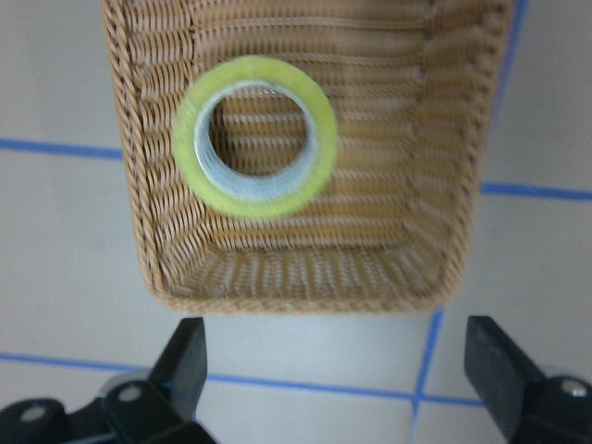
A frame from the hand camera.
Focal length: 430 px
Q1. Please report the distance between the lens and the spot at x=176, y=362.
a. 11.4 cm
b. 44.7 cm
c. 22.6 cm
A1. a.

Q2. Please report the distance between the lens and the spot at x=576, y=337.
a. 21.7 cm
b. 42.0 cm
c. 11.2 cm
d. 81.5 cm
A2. b.

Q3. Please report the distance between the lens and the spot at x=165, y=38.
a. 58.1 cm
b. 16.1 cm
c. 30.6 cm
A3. c.

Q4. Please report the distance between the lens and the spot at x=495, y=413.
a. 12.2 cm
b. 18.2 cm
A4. a.

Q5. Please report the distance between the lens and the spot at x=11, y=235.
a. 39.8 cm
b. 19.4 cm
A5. a.

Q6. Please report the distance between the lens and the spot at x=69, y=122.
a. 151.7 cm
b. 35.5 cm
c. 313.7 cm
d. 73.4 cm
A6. b.

